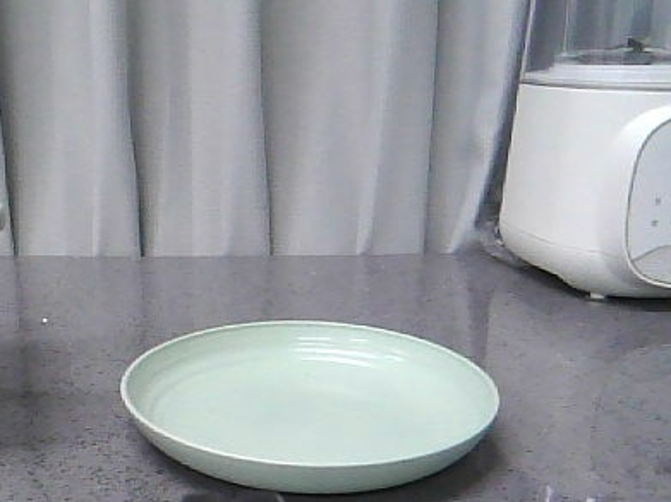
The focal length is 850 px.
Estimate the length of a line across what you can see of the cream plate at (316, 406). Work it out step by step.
Physical size ≈ 18.8 cm
Edge pixels: (127, 406), (496, 406)
Apparent size = 496 − 127 = 369 px
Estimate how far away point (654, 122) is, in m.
0.617
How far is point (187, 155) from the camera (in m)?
0.834
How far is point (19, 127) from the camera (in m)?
0.812
